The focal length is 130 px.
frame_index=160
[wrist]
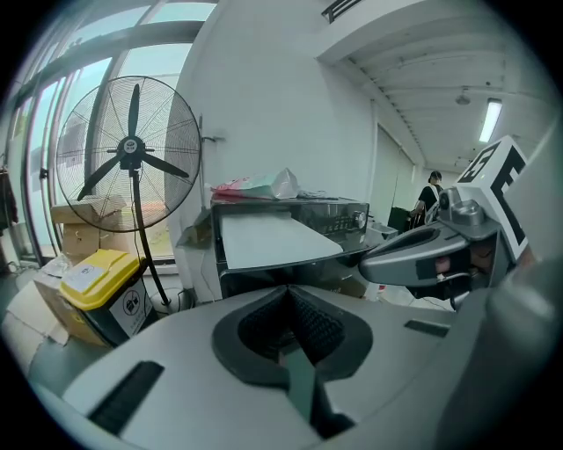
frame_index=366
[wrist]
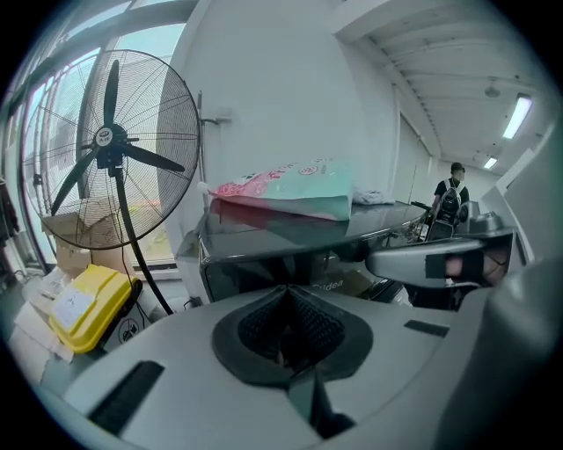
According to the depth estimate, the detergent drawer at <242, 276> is one hundred one millimetres from the camera.
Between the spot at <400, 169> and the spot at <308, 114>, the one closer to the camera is the spot at <308, 114>.
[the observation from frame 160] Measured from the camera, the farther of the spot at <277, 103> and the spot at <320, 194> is the spot at <277, 103>.
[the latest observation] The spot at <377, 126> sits one thousand thirty-nine millimetres from the camera.
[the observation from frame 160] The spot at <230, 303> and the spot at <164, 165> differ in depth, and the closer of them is the spot at <230, 303>.
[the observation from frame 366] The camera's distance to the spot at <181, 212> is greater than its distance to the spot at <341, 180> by four hundred eighty millimetres.
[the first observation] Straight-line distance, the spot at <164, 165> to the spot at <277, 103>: nine hundred twenty-one millimetres.
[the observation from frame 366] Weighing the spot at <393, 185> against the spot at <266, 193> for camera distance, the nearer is the spot at <266, 193>.
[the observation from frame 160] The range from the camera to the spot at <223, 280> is ninety-nine millimetres.
